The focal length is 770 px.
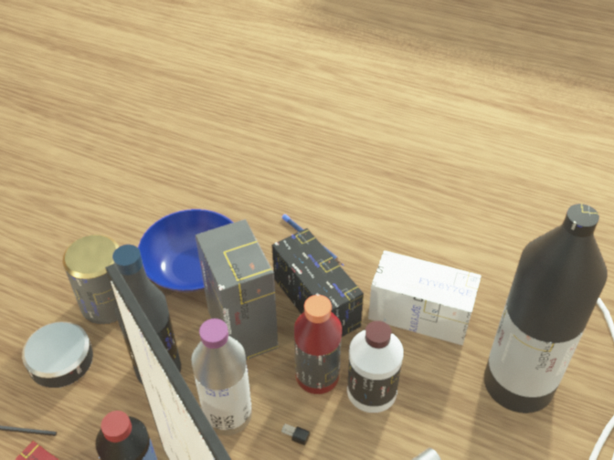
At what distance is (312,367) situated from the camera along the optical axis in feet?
3.022

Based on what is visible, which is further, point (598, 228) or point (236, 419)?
point (598, 228)

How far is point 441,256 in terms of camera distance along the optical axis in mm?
1119

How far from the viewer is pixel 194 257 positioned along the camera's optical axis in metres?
1.114

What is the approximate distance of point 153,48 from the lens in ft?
4.827

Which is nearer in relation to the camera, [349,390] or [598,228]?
[349,390]

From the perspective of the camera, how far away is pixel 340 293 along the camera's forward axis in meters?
0.979

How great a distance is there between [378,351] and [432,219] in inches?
13.65

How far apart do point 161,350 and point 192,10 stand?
115.6 cm

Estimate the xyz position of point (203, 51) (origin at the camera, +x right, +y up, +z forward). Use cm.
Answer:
(-19.9, 34.3, 146.3)

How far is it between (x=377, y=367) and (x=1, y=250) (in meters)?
0.606

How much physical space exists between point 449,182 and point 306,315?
446 millimetres

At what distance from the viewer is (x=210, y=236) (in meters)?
0.931

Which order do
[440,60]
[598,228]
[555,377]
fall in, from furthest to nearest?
[440,60], [598,228], [555,377]

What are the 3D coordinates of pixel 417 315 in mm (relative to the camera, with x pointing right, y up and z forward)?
(143, -111, 1002)

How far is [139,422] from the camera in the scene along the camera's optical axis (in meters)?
0.844

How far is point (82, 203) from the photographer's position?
1196 mm

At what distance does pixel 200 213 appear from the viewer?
3.690ft

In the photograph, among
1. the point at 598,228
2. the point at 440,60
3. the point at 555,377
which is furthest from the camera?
the point at 440,60

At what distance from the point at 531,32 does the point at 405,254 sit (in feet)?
2.067

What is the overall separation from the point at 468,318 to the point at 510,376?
95 mm

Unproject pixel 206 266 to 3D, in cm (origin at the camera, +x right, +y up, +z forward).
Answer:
(-12.1, -4.4, 92.0)
